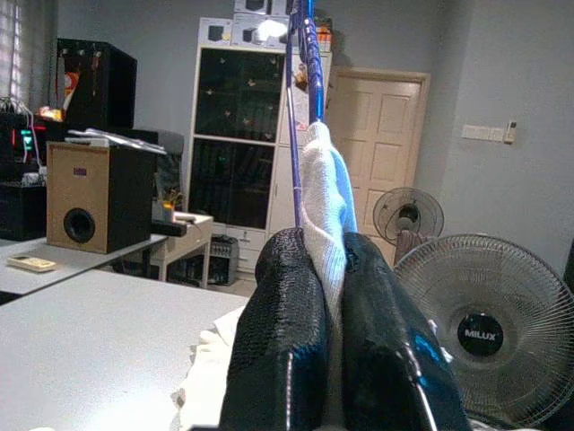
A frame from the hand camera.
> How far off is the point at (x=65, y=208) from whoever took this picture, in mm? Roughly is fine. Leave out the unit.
1185
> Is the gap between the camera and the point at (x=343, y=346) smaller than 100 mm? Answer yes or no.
yes
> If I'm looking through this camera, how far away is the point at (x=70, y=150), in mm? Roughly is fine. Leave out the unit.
1159
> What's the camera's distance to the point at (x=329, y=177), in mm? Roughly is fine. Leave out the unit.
82
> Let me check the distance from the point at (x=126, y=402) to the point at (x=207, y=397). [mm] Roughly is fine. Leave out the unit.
118
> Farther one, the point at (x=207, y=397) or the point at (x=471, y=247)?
point at (x=471, y=247)
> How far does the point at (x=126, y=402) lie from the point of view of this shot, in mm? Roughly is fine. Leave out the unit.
524
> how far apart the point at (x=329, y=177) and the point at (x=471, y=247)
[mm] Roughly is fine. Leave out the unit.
939
